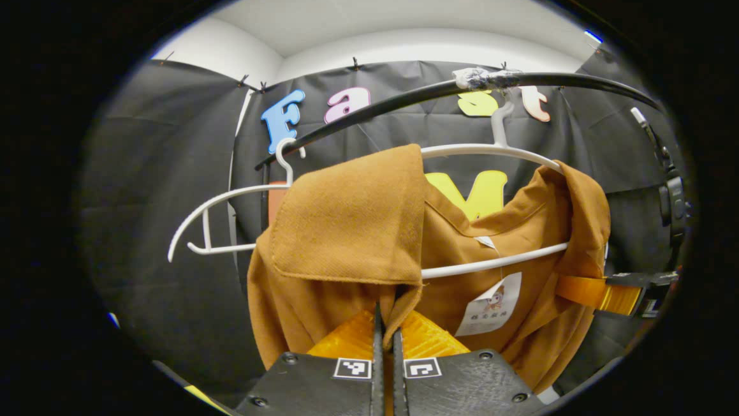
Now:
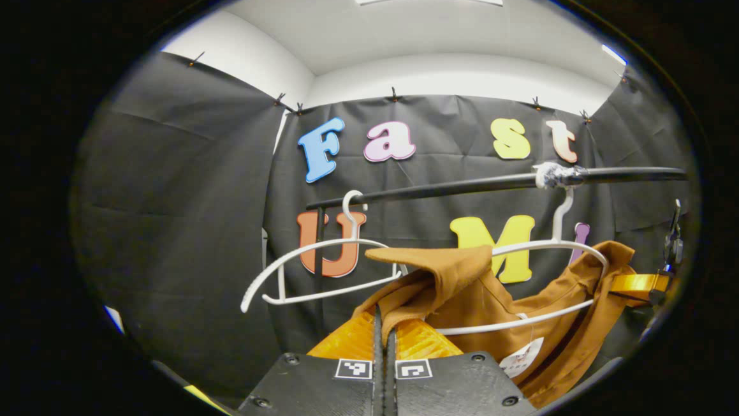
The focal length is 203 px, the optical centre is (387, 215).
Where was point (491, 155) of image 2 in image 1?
[456, 113]
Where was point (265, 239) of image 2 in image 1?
[233, 216]
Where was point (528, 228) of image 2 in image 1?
[500, 183]
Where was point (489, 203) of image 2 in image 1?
[456, 160]
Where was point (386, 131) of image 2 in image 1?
[347, 97]
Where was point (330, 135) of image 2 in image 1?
[291, 106]
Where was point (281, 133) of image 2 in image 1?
[245, 111]
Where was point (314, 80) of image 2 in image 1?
[282, 62]
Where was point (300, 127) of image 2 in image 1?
[263, 104]
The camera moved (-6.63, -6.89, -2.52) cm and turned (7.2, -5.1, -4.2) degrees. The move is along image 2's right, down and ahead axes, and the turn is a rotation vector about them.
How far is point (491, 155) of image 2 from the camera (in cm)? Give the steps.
Same point in image 1: (456, 113)
Lens distortion: too large to triangulate
Estimated depth: about 73.1 cm
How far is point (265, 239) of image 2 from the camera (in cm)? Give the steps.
Same point in image 1: (233, 216)
Lens distortion: too large to triangulate
Estimated depth: about 79.7 cm
